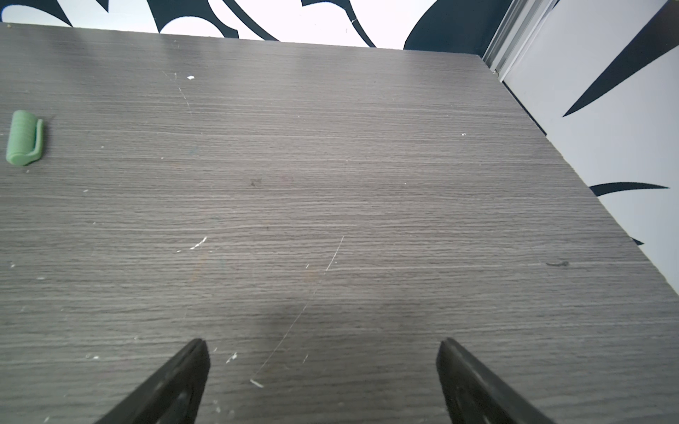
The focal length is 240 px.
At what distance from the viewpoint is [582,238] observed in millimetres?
190

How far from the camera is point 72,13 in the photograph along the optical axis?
1.137 feet

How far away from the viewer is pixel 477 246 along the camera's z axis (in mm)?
178

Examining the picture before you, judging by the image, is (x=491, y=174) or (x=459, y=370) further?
(x=491, y=174)

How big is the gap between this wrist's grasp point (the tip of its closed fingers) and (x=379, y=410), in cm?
5.6

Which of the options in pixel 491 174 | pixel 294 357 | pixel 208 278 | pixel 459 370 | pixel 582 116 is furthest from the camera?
pixel 582 116

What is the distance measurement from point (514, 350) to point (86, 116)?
1.269 feet

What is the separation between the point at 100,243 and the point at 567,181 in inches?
15.38

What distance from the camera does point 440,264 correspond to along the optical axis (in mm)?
167

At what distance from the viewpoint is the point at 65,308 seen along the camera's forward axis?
135 millimetres

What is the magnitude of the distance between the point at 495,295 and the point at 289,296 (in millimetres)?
136

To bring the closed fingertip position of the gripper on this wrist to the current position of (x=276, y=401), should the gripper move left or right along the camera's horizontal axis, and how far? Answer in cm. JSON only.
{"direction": "left", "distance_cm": 2.3}

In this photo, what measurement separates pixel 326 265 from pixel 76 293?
0.149 metres

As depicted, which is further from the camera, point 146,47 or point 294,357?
point 146,47

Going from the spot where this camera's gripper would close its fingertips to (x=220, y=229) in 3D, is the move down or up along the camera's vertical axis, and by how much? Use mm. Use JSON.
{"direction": "up", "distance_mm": 41}

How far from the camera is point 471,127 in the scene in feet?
0.874

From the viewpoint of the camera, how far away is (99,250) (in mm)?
155

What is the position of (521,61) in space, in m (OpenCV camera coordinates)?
(0.310, -0.226, 0.373)

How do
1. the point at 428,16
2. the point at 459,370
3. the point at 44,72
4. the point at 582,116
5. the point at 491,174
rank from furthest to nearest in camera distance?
the point at 428,16, the point at 582,116, the point at 44,72, the point at 491,174, the point at 459,370

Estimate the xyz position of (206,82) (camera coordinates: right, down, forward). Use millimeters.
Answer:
(-136, -143, 275)

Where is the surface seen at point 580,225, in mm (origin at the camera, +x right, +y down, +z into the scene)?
(213, 9, 198)

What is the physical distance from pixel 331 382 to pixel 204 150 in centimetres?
19.7

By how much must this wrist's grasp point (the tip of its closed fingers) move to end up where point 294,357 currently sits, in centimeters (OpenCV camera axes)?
(-1.5, 2.2, 3.5)

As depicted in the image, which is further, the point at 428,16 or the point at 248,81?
the point at 428,16

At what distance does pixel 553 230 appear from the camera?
0.193 metres

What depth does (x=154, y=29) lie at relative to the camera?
1.192 ft

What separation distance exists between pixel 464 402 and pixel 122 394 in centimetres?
15.1
